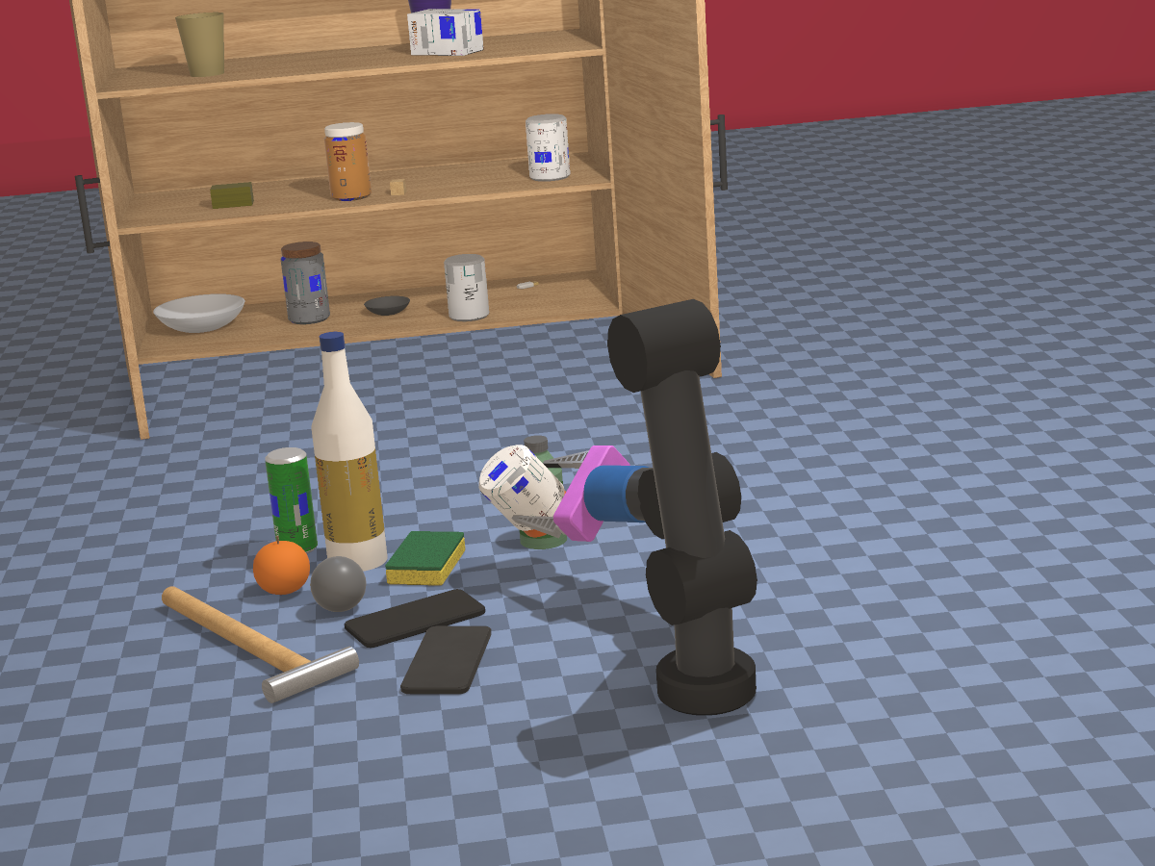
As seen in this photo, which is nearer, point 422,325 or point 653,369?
point 653,369

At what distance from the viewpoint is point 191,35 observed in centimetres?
319.6

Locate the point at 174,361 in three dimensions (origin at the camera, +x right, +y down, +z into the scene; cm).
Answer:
(-71.6, -12.8, 329.2)

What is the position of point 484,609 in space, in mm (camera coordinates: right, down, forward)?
(-110, 209, 2187)

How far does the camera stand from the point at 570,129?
356.1 cm

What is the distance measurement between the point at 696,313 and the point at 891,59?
3.396m

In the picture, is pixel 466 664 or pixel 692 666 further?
pixel 466 664

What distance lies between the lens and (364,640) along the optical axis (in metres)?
2.125

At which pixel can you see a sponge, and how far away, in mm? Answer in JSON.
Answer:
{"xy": [425, 558], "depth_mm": 2293}

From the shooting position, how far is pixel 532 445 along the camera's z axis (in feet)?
7.653

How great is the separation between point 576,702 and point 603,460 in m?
0.326

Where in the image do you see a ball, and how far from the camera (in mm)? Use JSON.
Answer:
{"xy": [338, 584], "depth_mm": 2186}

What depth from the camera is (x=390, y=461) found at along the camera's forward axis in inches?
106.93

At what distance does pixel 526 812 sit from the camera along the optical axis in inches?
69.21

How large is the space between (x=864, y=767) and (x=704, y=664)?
0.209 meters

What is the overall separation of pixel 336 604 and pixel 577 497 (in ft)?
1.045

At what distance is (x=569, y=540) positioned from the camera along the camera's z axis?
2.385 metres

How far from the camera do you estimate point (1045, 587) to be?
2.151m

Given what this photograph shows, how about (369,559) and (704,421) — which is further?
(369,559)
